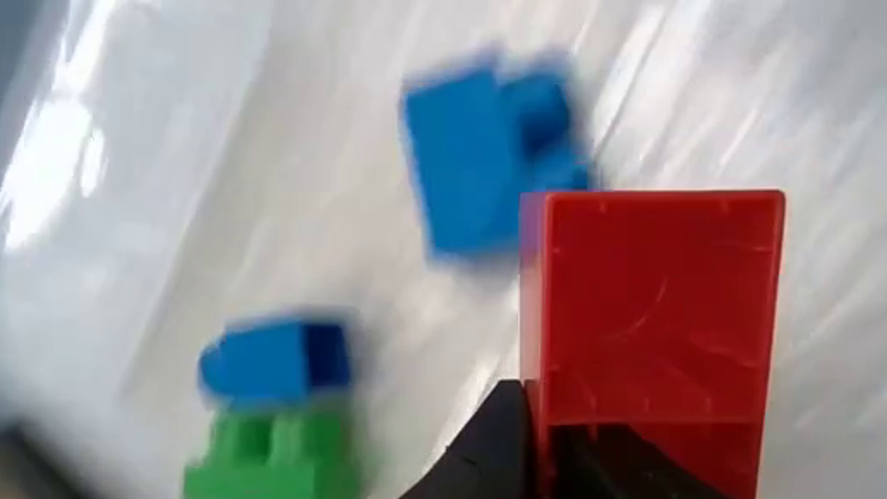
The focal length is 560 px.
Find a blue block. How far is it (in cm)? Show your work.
Pixel: (278, 359)
Edges: (199, 372), (345, 354)
Apparent size = √((345 - 199)² + (372 - 354)²) = 147 px
Physical size ≈ 5.7 cm
Depth = focal length × physical size / apparent size = 560 × 5.7 / 147 = 21.7 cm
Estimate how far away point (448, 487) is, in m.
0.065
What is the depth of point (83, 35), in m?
0.300
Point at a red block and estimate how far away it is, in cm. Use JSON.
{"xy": [647, 264], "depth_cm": 7.9}
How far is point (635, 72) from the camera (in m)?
0.200
